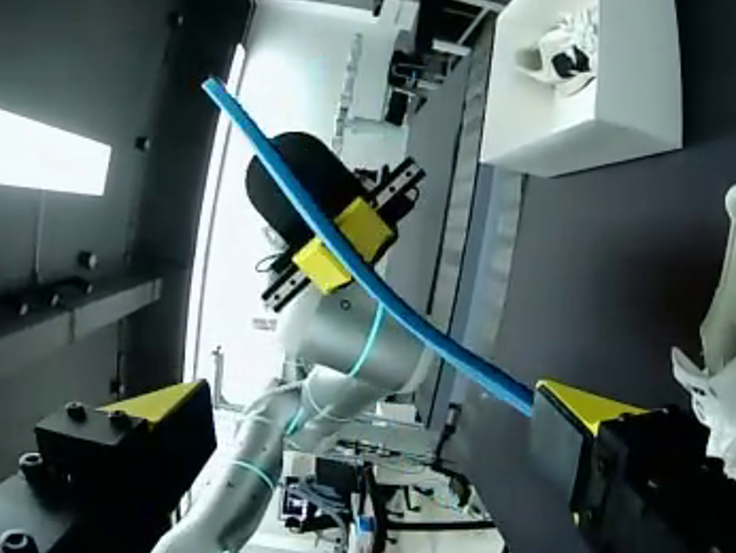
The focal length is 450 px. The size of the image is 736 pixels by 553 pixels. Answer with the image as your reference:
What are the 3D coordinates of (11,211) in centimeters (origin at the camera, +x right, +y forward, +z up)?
(-248.9, 236.5, 36.6)

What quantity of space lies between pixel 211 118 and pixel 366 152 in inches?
71.60

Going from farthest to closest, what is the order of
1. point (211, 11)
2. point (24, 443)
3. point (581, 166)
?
point (211, 11)
point (24, 443)
point (581, 166)

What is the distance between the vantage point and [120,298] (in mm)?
3712

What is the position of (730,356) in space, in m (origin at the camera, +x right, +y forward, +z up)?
(0.291, 0.270, -0.075)

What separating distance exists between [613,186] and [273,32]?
488.1 centimetres

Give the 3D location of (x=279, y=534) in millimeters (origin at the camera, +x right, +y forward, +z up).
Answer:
(-1021, 4535, -3047)

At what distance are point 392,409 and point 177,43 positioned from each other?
438.7 centimetres

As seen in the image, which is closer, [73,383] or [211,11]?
[73,383]

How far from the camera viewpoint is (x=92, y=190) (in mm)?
2076

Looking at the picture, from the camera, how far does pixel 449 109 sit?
166.6cm

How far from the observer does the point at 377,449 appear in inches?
85.99

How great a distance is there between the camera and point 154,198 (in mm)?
4519

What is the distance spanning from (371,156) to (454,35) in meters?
1.430

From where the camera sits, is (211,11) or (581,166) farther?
(211,11)

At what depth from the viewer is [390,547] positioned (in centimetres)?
422.5

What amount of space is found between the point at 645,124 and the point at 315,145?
373 millimetres

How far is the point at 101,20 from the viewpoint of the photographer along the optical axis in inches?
109.21

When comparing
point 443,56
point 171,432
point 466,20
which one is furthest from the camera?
point 443,56

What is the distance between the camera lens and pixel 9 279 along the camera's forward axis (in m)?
2.449

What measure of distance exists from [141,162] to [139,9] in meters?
1.681

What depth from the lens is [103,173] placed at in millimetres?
2165

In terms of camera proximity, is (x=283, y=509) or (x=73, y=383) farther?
(x=283, y=509)
